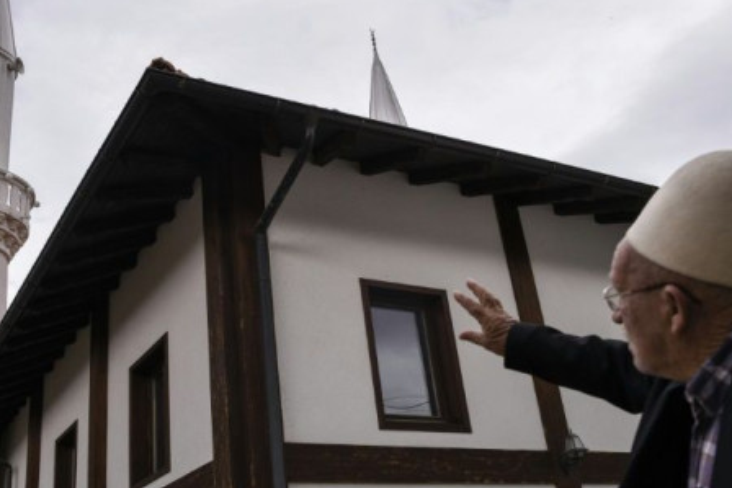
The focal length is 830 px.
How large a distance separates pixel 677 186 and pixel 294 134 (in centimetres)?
547

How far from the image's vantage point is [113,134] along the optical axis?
20.1 ft

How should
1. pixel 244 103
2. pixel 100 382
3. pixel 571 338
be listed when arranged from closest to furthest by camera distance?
pixel 571 338 < pixel 244 103 < pixel 100 382

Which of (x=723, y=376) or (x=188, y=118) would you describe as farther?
(x=188, y=118)

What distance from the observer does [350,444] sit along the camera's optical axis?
6199 millimetres

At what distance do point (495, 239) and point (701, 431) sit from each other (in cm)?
657

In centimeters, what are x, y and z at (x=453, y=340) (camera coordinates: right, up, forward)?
(75, -84, 728)

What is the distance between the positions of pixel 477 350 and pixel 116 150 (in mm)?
3502

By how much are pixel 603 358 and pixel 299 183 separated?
16.6 feet

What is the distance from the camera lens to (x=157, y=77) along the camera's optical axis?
5666 millimetres

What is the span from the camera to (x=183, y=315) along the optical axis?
702 centimetres

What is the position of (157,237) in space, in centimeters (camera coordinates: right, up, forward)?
(-206, 7, 805)

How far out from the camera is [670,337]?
170 cm

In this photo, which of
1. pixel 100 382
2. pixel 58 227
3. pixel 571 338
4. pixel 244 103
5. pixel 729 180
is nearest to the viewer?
pixel 729 180

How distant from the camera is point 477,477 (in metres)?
6.69

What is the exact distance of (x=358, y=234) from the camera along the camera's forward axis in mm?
7226

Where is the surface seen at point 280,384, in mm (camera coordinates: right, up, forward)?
(-638, -1042, 6103)

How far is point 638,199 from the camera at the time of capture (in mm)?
8691

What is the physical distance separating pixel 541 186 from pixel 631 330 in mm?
6569

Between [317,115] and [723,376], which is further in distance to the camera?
[317,115]

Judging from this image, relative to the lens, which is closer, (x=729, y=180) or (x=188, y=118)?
(x=729, y=180)

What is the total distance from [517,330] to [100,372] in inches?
290

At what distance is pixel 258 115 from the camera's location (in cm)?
653
